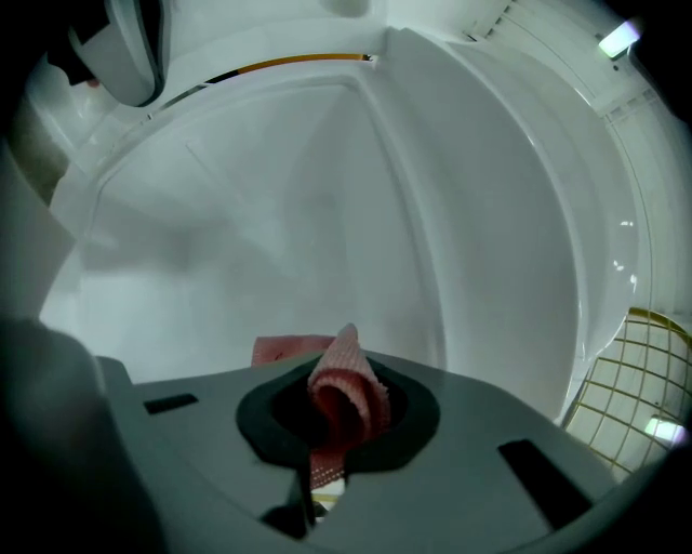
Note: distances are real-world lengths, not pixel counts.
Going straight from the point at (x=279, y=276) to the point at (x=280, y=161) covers 15 centimeters.
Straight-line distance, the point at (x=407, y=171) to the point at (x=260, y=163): 16 centimeters.
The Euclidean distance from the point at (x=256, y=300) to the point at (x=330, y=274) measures 11 centimeters.
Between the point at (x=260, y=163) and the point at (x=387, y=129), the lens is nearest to the point at (x=387, y=129).
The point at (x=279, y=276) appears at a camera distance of 22 centimeters.
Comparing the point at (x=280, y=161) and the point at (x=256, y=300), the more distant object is the point at (x=256, y=300).
